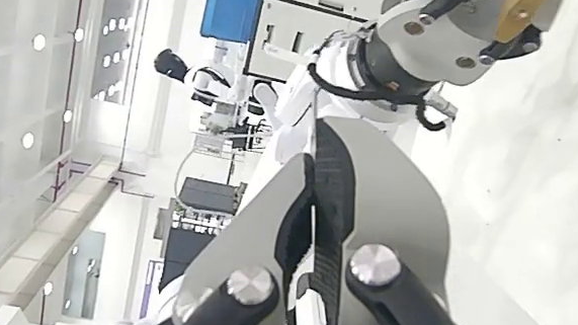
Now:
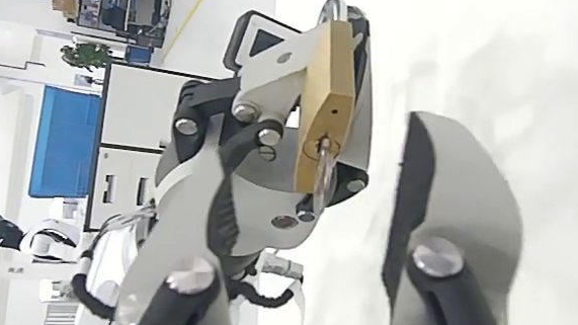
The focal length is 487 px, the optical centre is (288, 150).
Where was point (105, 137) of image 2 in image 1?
out of view
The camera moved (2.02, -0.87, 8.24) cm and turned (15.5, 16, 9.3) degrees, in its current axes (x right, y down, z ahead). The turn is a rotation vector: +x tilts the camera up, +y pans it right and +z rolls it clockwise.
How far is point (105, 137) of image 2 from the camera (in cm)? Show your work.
Match in image 1: out of view, so can't triangulate
Depth ≈ 206.5 cm
